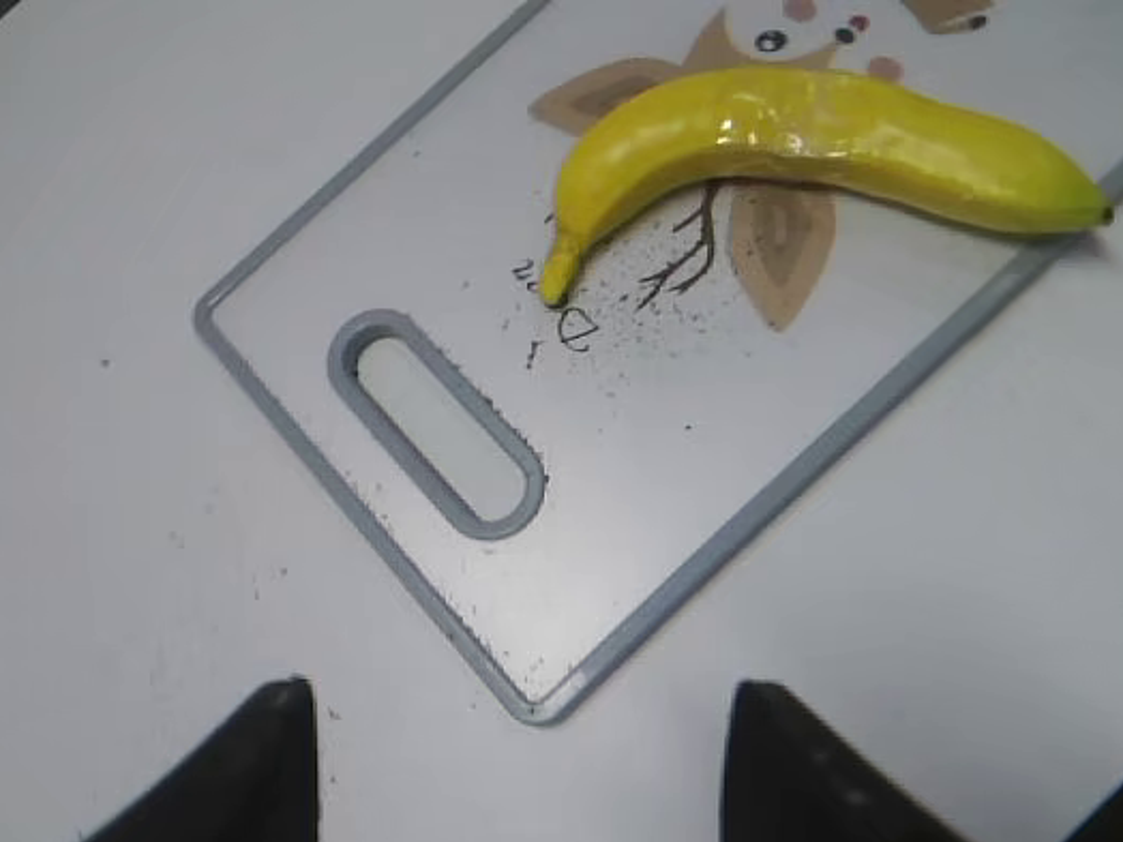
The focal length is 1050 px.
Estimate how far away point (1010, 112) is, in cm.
37.9
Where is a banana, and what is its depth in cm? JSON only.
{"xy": [843, 129], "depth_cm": 35.6}
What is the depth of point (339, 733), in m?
0.384
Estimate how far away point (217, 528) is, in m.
0.417
